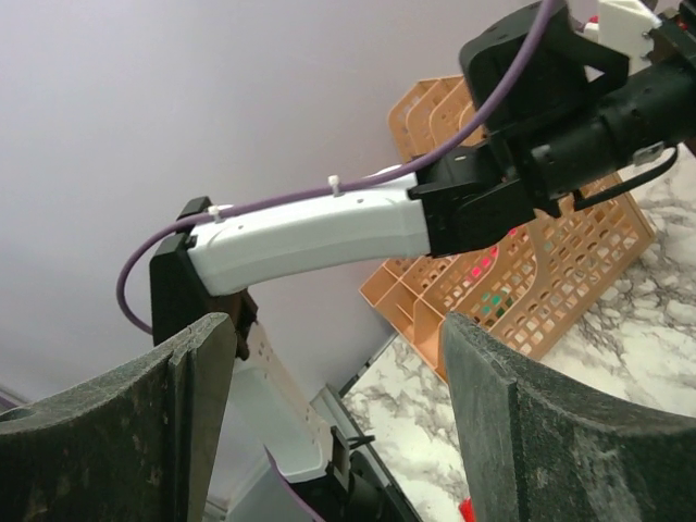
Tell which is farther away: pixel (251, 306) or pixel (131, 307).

Between pixel (251, 306) and pixel (131, 307), the object deeper in the scene is pixel (131, 307).

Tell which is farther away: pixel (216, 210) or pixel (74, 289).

Between pixel (216, 210) and pixel (74, 289), the object deeper in the scene is pixel (74, 289).

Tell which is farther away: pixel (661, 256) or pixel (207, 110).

Between pixel (661, 256) and pixel (207, 110), the object deeper in the scene is pixel (207, 110).

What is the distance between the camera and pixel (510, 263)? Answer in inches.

Pixel (510, 263) has a depth from the camera of 25 inches.

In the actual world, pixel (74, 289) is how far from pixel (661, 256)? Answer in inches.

Straight-line distance, pixel (74, 289) to pixel (661, 256): 31 inches.

